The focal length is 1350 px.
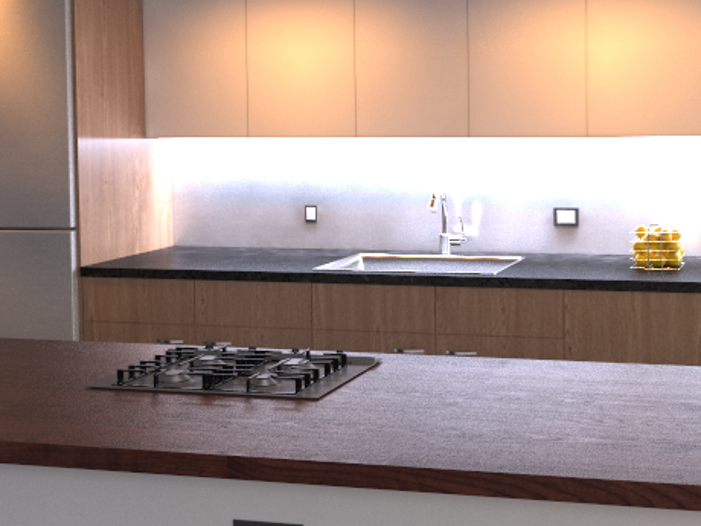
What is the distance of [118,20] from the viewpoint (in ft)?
18.7

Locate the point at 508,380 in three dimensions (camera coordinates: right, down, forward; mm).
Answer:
(411, 304, 3512)

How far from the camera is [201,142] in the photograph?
20.1ft

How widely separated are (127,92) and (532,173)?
5.74 feet

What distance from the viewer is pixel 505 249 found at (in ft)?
18.7

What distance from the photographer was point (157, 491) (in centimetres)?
305

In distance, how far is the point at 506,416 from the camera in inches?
122

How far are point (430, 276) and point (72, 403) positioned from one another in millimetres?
1895

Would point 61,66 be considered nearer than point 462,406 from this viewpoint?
No

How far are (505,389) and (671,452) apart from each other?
70 centimetres

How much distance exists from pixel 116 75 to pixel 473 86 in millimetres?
1498

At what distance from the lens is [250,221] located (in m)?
6.08

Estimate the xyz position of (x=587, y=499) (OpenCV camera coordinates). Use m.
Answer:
(0.46, 0.45, 2.60)

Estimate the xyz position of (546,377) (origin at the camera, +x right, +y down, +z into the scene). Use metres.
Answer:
(0.51, 0.30, 3.54)

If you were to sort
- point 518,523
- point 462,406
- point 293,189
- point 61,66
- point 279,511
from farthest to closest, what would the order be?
point 293,189, point 61,66, point 462,406, point 279,511, point 518,523

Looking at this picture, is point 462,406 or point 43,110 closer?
point 462,406

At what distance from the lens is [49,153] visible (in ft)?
17.8

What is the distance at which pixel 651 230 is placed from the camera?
17.0ft

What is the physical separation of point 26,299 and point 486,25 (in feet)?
7.02

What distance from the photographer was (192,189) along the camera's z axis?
615 cm

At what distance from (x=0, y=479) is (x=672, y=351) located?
97.4 inches

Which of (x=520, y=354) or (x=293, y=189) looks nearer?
(x=520, y=354)

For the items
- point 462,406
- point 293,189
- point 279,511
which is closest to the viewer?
point 279,511
